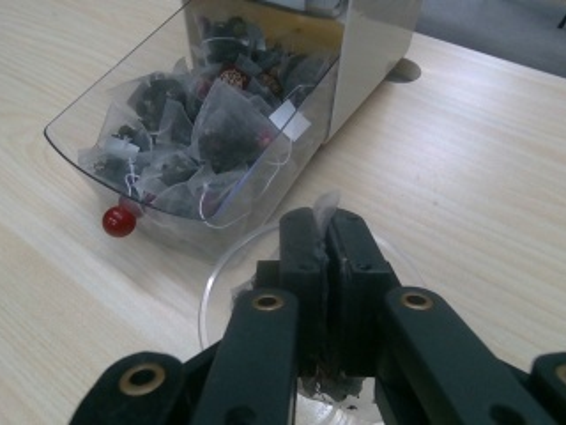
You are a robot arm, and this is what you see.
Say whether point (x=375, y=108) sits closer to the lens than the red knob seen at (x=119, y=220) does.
no
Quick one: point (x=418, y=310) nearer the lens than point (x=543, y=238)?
yes
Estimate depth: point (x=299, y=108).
0.210 meters or so.
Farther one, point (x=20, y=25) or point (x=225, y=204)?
I think point (x=20, y=25).
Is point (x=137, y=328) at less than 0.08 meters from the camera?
no
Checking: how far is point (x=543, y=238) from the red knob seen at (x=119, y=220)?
They're about 0.262 meters apart.
